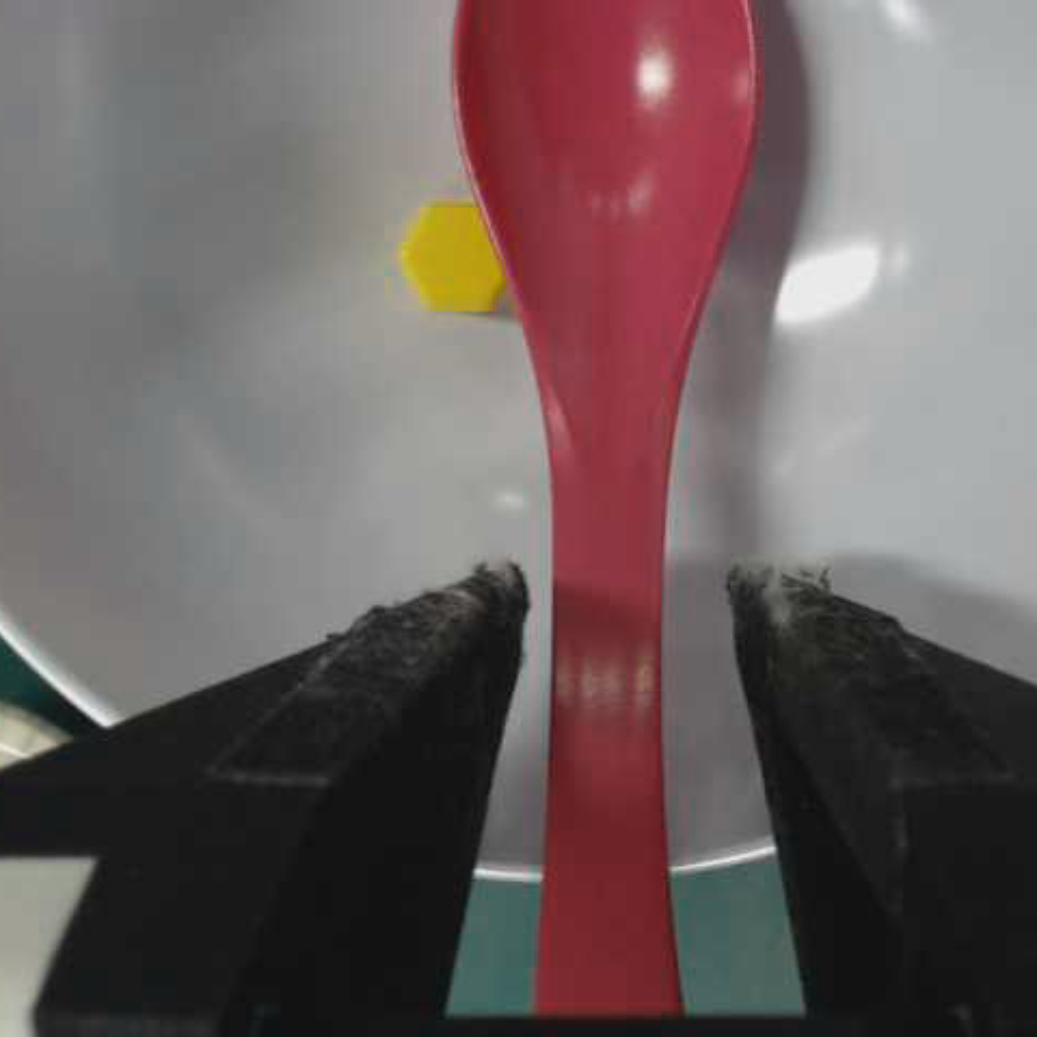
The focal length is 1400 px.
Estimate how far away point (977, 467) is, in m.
0.17
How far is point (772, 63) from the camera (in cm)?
18.1
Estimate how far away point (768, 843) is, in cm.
15.8
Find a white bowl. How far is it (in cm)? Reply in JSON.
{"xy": [1007, 325], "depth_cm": 17.2}
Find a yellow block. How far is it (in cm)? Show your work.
Pixel: (450, 258)
Opposite edges: (425, 205), (472, 312)
Span in the image = √((472 − 425)² + (312 − 205)²) = 117 px
Physical span ≈ 1.5 cm
Distance = focal length × physical span / span in the image = 1400 × 1.5 / 117 = 17.9 cm
